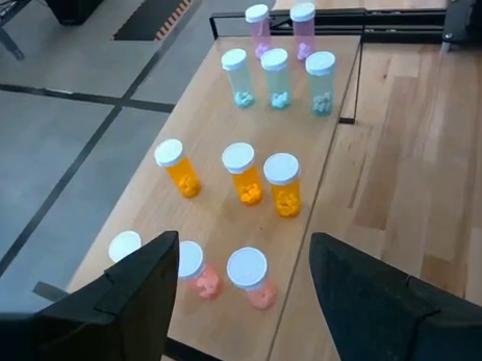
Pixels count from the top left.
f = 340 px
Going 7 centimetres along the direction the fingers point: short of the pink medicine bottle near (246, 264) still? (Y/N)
Y
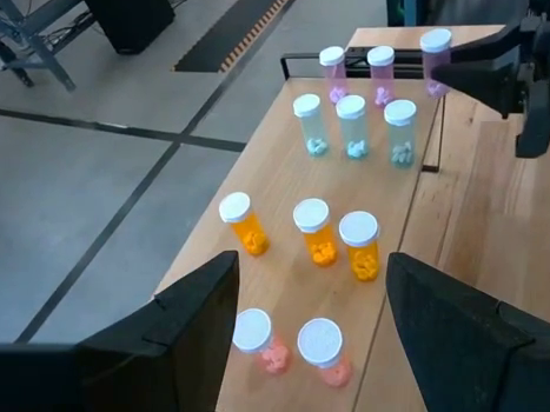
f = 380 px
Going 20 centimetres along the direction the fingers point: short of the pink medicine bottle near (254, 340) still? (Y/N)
N
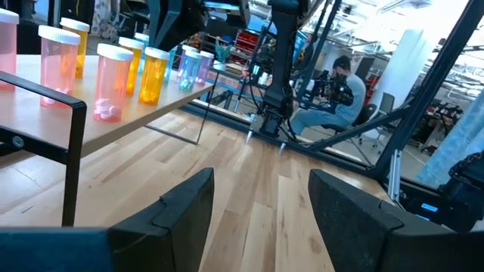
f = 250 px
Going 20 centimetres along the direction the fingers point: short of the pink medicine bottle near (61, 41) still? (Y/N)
N
